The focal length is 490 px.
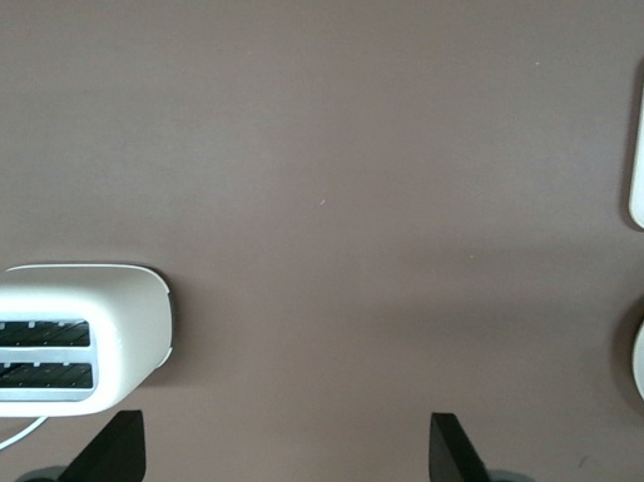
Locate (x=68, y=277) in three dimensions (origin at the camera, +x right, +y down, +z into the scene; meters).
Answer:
(-0.279, 0.040, 0.527)

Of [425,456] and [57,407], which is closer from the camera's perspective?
[57,407]

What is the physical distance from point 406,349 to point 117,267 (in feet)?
1.230

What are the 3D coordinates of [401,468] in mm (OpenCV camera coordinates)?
(104, 298, 624)

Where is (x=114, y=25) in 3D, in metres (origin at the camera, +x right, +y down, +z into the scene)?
(-0.248, -0.258, 0.584)

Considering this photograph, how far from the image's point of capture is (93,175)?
0.597 m

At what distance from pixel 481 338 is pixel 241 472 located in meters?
0.358

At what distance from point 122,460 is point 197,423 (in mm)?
528

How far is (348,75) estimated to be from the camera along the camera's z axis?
0.590 metres

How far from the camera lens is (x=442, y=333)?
2.007 ft

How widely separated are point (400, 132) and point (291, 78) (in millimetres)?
146

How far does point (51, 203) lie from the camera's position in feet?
1.965

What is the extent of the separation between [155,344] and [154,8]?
0.398 metres

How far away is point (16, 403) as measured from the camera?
1.528 feet

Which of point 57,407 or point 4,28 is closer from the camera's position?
point 57,407

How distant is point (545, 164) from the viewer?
598 mm

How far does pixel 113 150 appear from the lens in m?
0.595

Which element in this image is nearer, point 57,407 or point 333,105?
point 57,407

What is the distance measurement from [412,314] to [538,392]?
0.193 m

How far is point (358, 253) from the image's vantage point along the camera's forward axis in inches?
23.80

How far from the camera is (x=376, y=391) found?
2.023 feet
